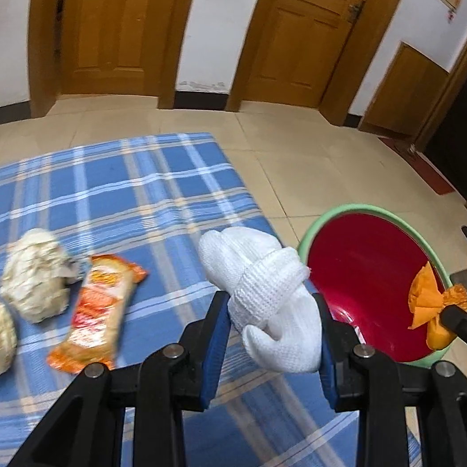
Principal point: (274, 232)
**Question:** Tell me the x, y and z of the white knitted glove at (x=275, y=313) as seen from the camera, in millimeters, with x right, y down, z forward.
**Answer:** (1, 31, 99)

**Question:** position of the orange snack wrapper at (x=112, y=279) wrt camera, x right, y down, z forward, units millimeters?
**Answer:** (-120, 37, 177)

